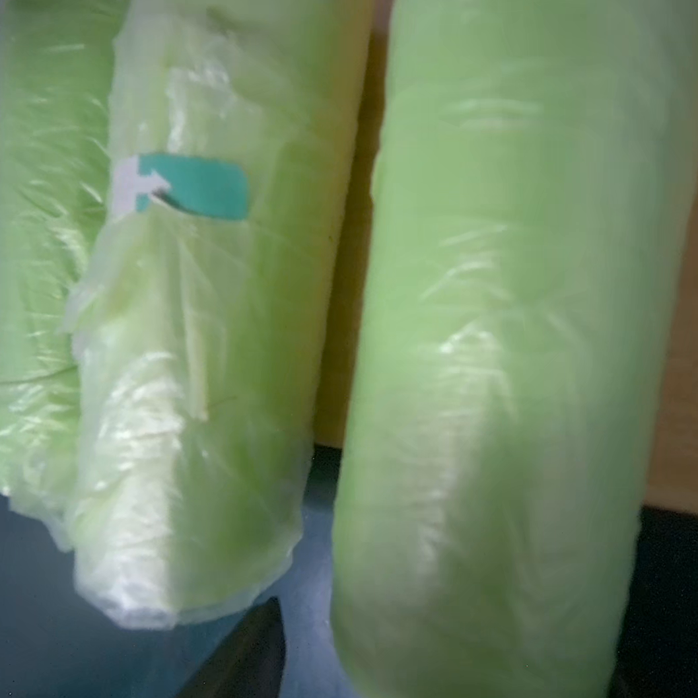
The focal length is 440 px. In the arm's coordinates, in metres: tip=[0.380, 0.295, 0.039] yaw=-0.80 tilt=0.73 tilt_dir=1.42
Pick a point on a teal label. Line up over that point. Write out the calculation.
Teal label: at (208, 189)
Where the gripper would land: (458, 611)
Error right in the picture ≈ -0.028 m
Error up in the picture ≈ 0.083 m
Picture right, in the arm's axes = (cos(yaw), sin(yaw)) = (cos(-0.80), sin(-0.80)) = (0.697, -0.717)
Picture up, in the arm's axes = (-sin(yaw), cos(yaw)) = (0.717, 0.697)
Move = error right × picture right + error up × picture up = -0.028 × (0.697, -0.717) + 0.083 × (0.717, 0.697) = (0.040, 0.078) m
New position = tip + move = (0.380, 0.295) + (0.040, 0.078) = (0.420, 0.373) m
Distance to move = √(0.040² + 0.078²) = 0.088 m
Lined up before moving (within 0.02 m)? 0.088 ≥ 0.02, so no
